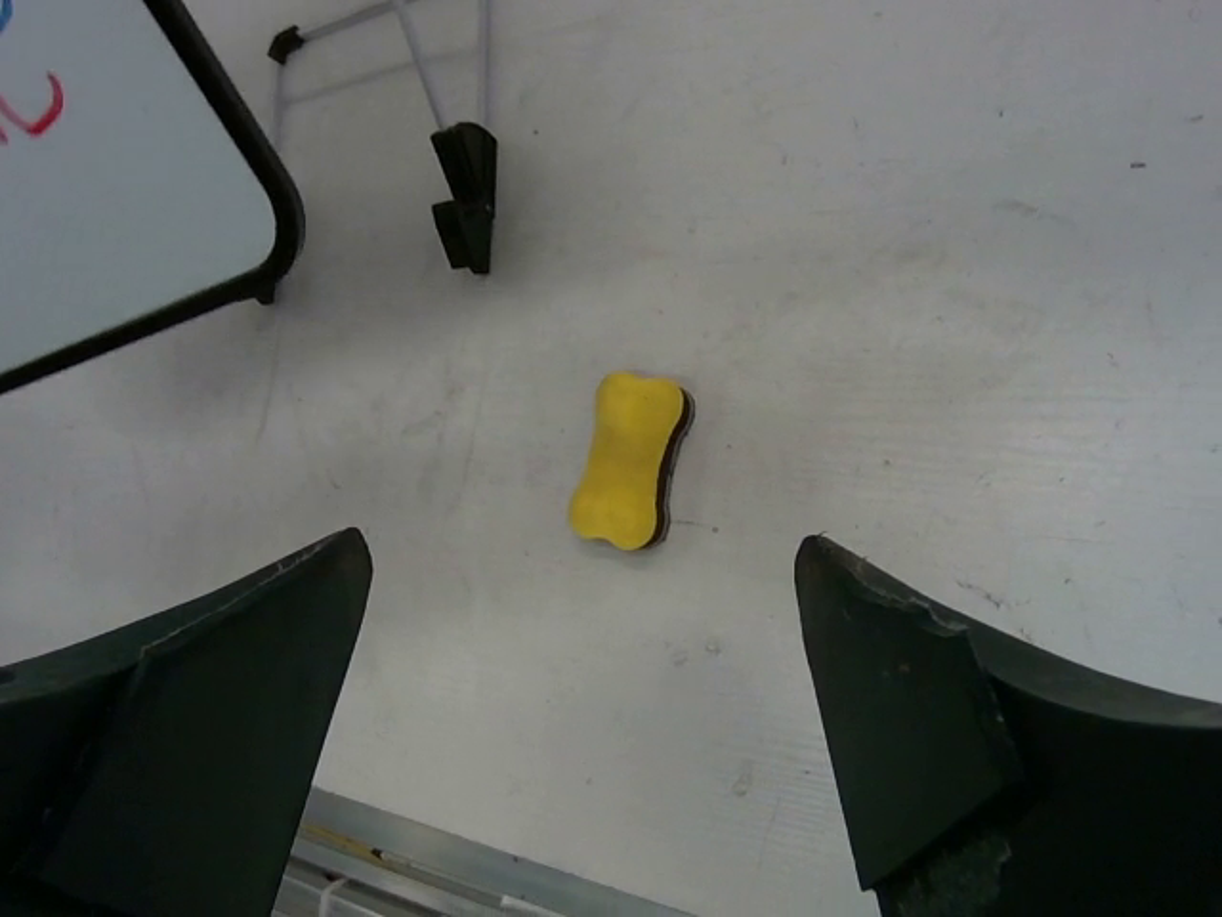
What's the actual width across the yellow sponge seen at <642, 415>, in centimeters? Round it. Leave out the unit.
4
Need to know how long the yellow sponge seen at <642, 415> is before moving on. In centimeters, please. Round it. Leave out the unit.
7
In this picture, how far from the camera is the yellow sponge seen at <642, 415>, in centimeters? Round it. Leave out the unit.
31
